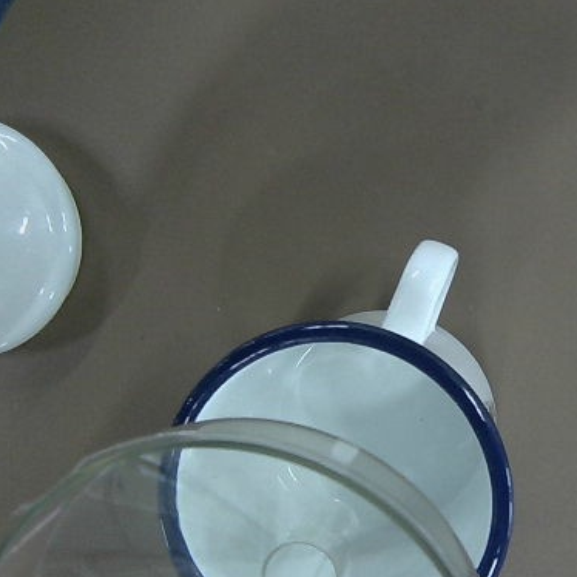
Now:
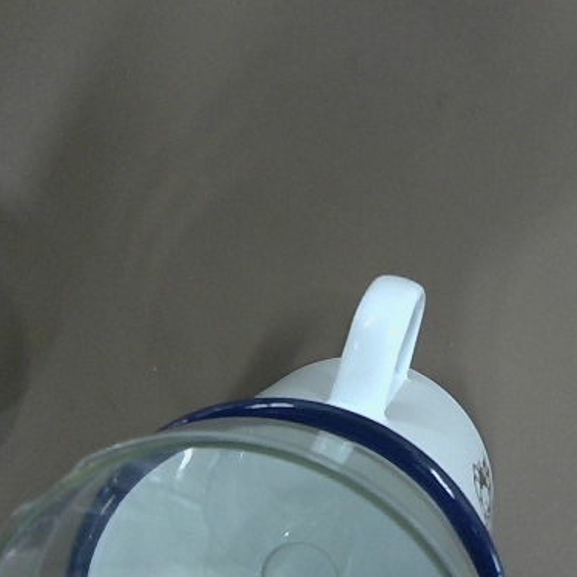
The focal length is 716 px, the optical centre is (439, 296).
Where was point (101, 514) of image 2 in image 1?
[196, 404]
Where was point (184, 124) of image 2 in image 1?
[264, 106]
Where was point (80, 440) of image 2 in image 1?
[150, 366]
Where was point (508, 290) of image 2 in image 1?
[523, 266]
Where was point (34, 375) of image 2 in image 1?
[115, 307]
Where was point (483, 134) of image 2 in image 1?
[513, 135]
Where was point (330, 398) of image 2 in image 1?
[383, 325]
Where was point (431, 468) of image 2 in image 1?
[461, 384]
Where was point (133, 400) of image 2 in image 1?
[198, 335]
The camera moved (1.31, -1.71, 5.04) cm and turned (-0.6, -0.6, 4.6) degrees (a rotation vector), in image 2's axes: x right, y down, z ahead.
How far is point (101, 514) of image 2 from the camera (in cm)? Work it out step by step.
Same point in image 1: (196, 404)
Lens distortion: small
Corrected for the turn = (196, 404) rotated by (0.6, 0.6, -4.6) degrees = (214, 415)
Disparity in x = 214 - 101 = 113 px
Pixels from centre = 214 - 439 = -225 px
Depth = (focal length · move right - pixels from centre · move ahead) / disparity = (716 · 1.31 - (-225) · 5.04) / 113 = (937.96 - (-1134)) / 113 = 2071.96 / 113 = 18.3 cm
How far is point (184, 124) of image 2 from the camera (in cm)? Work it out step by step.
Same point in image 1: (264, 106)
Lens distortion: small
Corrected for the turn = (264, 106) rotated by (0.6, 0.6, -4.6) degrees = (256, 113)
Disparity in x = 256 - 184 = 72 px
Pixels from centre = 256 - 439 = -183 px
Depth = (focal length · move right - pixels from centre · move ahead) / disparity = (716 · 1.31 - (-183) · 5.04) / 72 = (937.96 - (-922.32)) / 72 = 1860.28 / 72 = 25.8 cm
